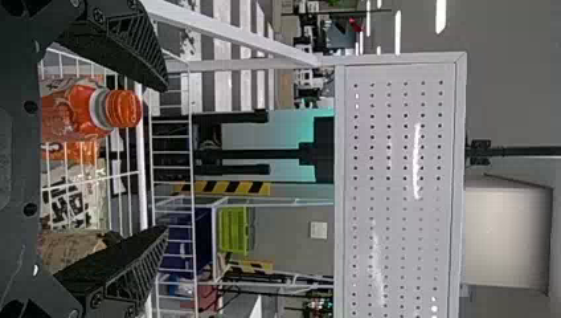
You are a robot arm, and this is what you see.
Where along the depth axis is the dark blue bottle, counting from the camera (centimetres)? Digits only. No dark blue bottle in view.
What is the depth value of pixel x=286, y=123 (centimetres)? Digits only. 214.8
